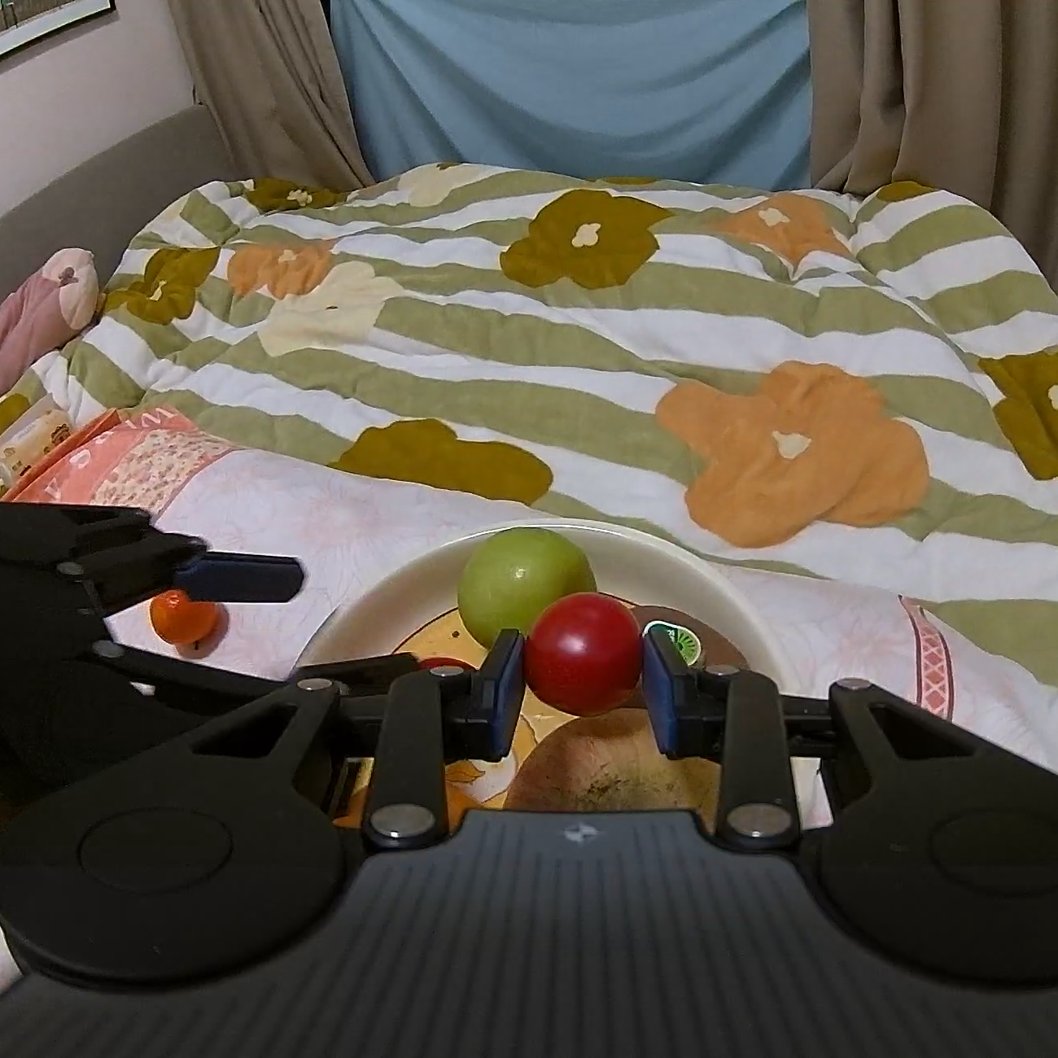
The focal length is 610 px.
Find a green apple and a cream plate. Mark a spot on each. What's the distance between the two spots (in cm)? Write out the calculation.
Green apple: pixel (525, 583), depth: about 22.0 cm
Cream plate: pixel (699, 570), depth: about 23.4 cm
Gap in the image plane: about 6.7 cm
Depth gap = 23.4 - 22.0 = 1.4 cm
Distance = sqrt(gap in the image plane^2 + depth gap^2) = sqrt(6.7^2 + 1.4^2) = 6.8 cm
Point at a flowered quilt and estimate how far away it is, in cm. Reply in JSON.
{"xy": [651, 325], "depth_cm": 70.2}
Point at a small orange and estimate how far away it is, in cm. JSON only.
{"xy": [184, 618], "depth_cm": 25.8}
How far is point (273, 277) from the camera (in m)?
0.933
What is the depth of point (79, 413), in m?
0.759
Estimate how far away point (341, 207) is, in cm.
118.3
